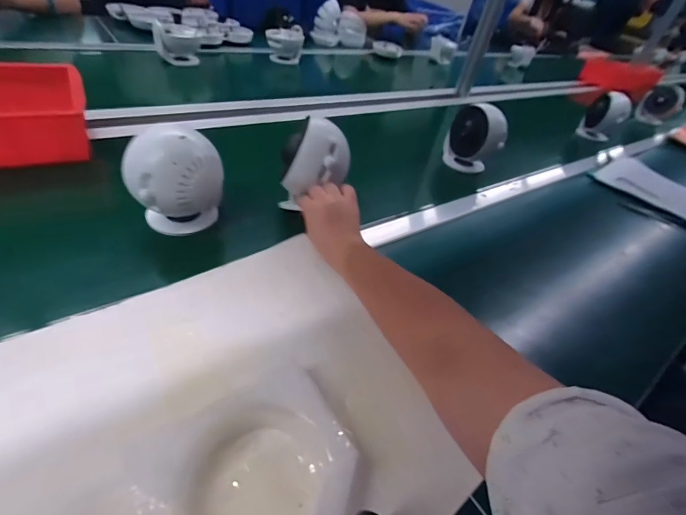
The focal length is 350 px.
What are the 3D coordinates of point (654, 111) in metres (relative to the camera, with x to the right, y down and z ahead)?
(1.134, -0.531, 1.286)

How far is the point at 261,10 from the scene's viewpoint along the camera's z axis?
2039 mm

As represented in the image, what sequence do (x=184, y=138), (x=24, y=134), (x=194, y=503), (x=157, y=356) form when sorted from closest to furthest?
(x=194, y=503) < (x=157, y=356) < (x=184, y=138) < (x=24, y=134)

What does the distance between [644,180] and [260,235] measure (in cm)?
98.1

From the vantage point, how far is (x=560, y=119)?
118.4 centimetres

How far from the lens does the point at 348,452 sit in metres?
0.280

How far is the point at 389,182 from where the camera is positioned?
1.175m

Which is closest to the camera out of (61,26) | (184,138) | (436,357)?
(436,357)

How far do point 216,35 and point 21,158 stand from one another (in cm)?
78.2

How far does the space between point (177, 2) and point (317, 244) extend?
1755 mm

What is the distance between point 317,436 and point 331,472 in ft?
0.090

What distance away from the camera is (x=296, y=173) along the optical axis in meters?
0.484

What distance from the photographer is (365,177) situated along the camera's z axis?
1.246 metres

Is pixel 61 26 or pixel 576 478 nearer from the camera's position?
pixel 576 478

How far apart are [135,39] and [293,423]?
1397 mm

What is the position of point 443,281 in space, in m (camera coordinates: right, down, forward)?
(0.199, 0.048, 0.699)

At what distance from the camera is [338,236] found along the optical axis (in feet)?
1.484

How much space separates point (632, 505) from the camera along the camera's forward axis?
0.557ft

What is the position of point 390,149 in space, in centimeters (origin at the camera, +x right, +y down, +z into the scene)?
(15.0, -33.9, 111.2)

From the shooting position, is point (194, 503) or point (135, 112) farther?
point (135, 112)

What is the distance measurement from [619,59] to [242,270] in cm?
261.3

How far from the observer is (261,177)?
0.787 meters

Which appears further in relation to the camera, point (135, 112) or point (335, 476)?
point (135, 112)
